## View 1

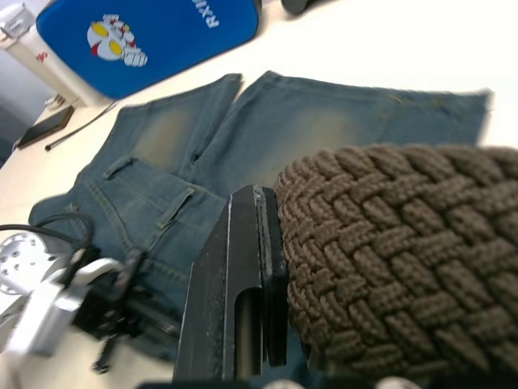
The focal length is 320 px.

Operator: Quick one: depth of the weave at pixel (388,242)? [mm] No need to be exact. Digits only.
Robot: 58
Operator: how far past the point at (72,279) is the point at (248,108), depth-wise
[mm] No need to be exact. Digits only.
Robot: 202
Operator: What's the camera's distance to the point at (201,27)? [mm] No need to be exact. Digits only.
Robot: 562
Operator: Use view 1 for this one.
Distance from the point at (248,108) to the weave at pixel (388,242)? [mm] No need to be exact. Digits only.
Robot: 412
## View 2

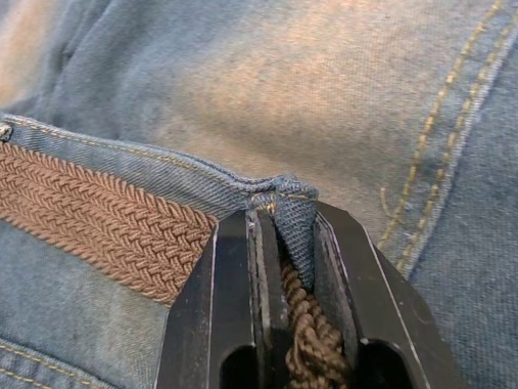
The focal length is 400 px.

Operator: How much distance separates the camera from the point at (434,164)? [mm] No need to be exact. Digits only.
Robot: 98
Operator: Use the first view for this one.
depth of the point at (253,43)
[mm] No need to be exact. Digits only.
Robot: 577
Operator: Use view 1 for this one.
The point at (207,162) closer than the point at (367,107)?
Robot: no
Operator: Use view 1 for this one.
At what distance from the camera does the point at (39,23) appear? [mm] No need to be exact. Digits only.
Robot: 574
